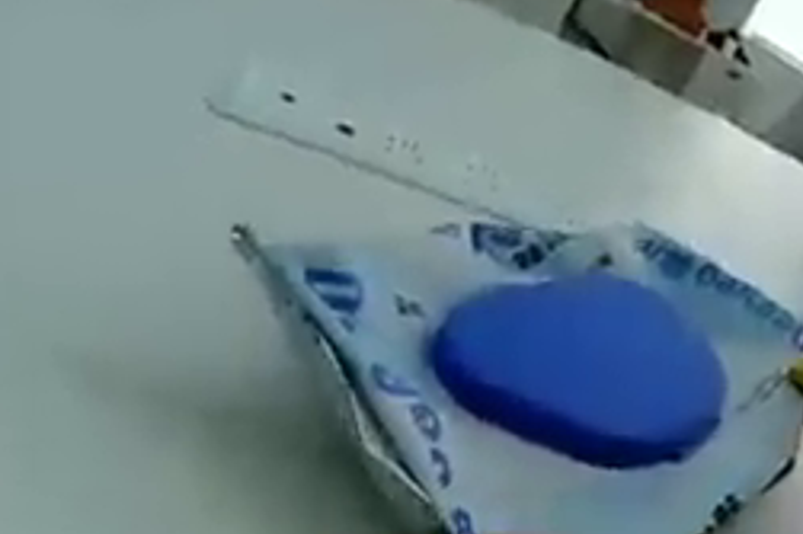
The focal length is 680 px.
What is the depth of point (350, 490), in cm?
15.5
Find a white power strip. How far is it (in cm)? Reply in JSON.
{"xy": [267, 100], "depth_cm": 32.8}
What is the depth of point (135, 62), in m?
0.302
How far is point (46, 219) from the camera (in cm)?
18.3
